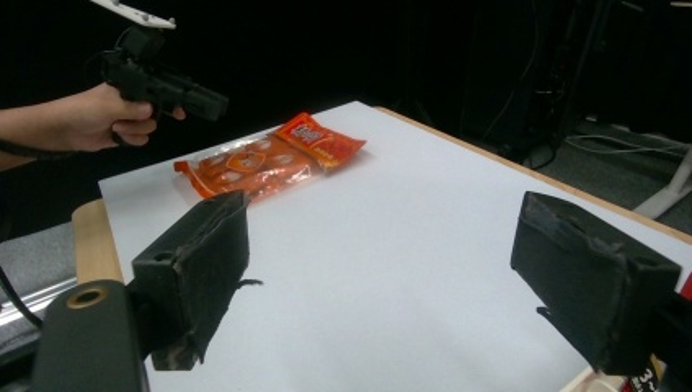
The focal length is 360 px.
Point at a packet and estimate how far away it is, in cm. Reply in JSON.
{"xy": [258, 167], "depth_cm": 51.6}
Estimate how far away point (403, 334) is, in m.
0.304
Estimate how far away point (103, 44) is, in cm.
99.8
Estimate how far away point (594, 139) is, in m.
1.840
